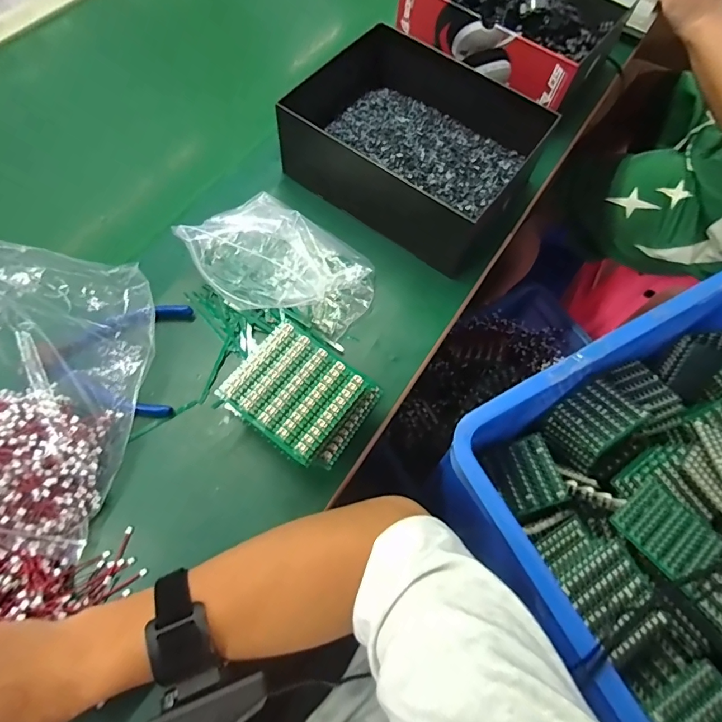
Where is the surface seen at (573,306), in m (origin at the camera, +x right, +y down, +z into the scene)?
(0.558, -0.143, 1.171)

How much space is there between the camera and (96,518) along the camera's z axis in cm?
35.2

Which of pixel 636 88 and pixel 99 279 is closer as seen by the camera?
pixel 99 279

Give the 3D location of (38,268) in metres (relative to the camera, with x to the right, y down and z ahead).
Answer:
(-0.238, -0.069, 0.331)

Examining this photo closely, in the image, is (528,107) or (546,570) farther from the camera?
(528,107)

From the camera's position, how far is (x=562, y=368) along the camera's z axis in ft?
1.55

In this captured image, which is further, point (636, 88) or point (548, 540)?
point (636, 88)

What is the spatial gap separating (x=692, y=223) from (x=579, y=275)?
1.651 ft

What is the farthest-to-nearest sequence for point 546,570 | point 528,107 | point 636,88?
point 636,88
point 528,107
point 546,570

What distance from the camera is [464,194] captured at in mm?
475

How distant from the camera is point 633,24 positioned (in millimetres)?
659

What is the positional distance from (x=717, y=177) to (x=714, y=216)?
70 millimetres

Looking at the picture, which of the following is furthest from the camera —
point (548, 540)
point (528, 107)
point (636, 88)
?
point (636, 88)

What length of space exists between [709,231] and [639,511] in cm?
54.7

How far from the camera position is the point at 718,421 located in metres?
0.60

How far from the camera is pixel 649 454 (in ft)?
1.88

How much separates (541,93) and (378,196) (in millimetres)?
237

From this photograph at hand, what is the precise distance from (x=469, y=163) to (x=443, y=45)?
0.19 m

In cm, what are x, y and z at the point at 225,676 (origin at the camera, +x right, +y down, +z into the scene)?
(-8.6, 20.1, 28.8)

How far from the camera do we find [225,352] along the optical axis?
41.7 cm

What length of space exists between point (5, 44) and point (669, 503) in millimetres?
1003

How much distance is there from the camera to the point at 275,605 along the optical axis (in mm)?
291

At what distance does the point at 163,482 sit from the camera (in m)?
0.37
